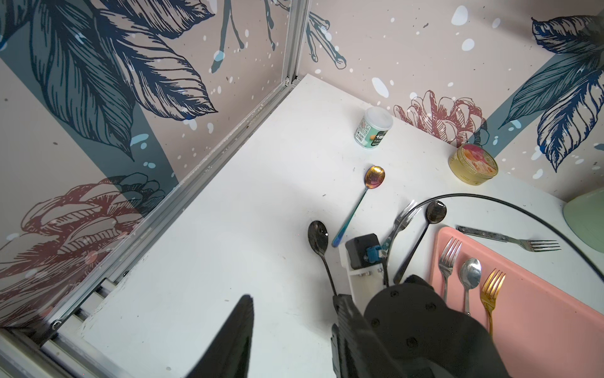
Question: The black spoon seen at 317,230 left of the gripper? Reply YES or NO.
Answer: NO

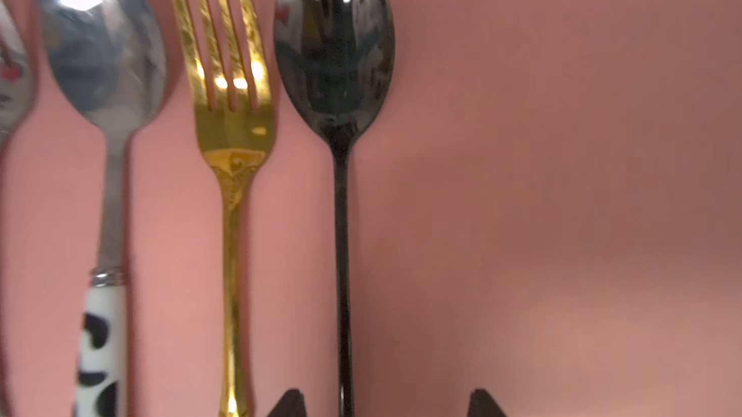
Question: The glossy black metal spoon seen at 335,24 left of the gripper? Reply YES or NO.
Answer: YES

